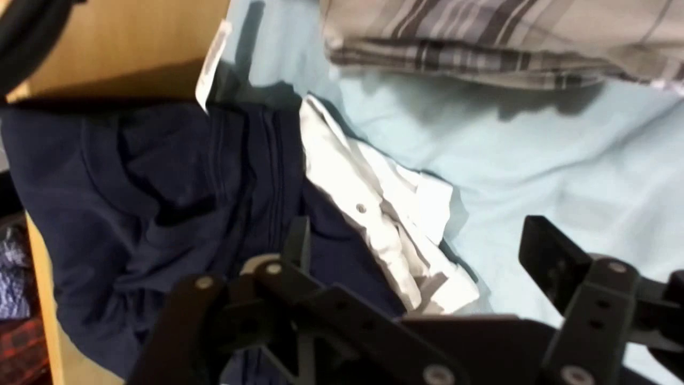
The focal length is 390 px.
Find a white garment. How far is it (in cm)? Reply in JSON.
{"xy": [390, 199], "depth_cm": 31.3}
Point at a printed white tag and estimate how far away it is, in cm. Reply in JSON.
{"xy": [205, 81], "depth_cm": 25.7}
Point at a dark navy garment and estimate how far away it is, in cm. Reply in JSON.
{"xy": [164, 189], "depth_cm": 26.1}
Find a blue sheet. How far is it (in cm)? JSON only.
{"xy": [566, 155], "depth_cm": 26.1}
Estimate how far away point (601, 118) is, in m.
0.243
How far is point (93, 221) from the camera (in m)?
0.256
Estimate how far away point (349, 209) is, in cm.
30.6
